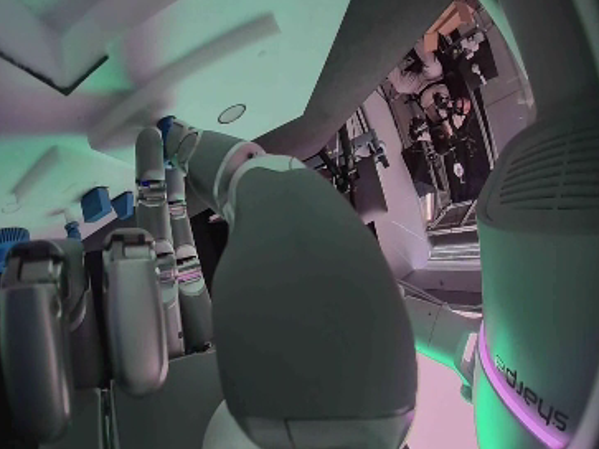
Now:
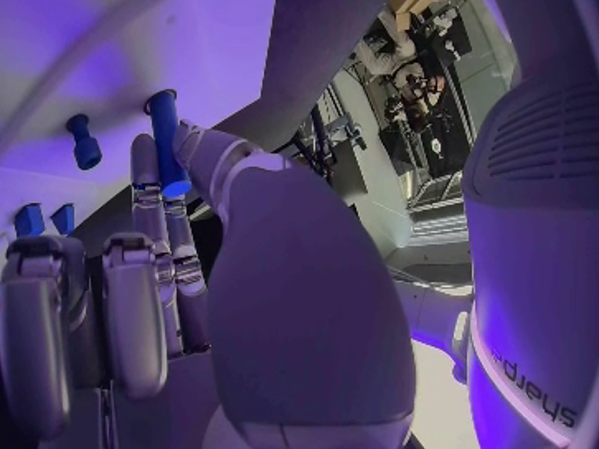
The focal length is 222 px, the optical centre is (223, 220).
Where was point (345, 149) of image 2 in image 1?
[368, 166]
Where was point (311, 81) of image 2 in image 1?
[346, 102]
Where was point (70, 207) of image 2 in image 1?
[130, 194]
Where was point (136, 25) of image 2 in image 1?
[237, 52]
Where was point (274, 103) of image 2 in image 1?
[311, 120]
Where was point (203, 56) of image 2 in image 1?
[272, 80]
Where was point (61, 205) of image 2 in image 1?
[123, 191]
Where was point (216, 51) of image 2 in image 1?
[282, 76]
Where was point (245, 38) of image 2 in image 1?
[304, 67]
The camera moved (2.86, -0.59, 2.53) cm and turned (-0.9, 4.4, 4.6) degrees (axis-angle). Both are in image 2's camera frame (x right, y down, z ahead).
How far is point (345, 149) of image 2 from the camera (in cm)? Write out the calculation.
Same point in image 1: (368, 166)
Lens distortion: too large to triangulate
Estimated depth ≈ 142.5 cm
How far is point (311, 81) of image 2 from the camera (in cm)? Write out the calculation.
Same point in image 1: (346, 102)
Lens distortion: too large to triangulate
Estimated depth ≈ 26.8 cm
